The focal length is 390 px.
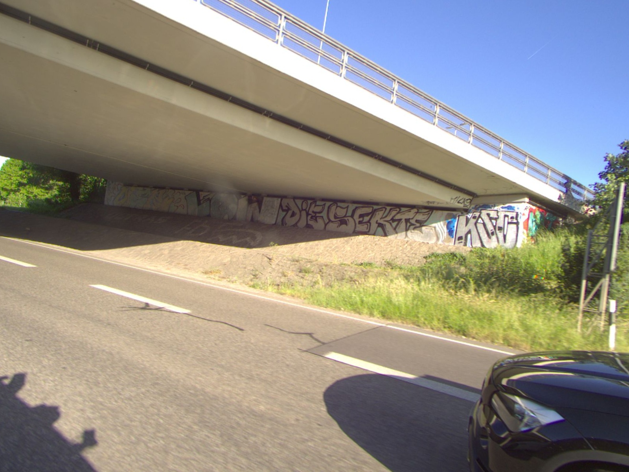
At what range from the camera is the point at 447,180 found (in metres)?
17.8

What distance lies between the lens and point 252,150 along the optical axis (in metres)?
15.2

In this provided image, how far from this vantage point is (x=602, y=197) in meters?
17.3

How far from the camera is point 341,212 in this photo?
77.4 ft

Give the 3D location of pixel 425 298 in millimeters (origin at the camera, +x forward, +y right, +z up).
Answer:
(9852, 2836, -1534)

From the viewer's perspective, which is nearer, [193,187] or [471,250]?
[471,250]

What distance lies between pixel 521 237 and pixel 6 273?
19.7m

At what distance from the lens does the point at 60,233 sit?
24.5 m

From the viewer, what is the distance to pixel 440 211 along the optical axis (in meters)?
20.6

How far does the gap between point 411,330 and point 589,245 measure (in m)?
5.85

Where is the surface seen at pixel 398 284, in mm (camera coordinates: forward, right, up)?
(10114, 2206, -1241)

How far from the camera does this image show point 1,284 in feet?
25.0

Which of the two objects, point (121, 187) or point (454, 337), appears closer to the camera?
point (454, 337)

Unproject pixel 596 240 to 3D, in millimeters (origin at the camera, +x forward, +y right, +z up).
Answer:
(10541, 7712, -125)

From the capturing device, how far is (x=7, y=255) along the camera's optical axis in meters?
12.4

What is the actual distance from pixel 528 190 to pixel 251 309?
49.5 ft

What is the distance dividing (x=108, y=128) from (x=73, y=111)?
1672mm

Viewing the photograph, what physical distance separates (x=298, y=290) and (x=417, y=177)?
27.2 feet

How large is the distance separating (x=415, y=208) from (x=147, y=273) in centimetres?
1510

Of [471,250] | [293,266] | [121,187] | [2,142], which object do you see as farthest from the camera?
[121,187]

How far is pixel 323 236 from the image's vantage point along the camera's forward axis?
875 inches

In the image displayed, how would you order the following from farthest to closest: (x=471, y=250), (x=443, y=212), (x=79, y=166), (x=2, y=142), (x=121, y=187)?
(x=121, y=187) > (x=79, y=166) > (x=2, y=142) > (x=443, y=212) > (x=471, y=250)

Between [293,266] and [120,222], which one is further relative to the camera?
[120,222]
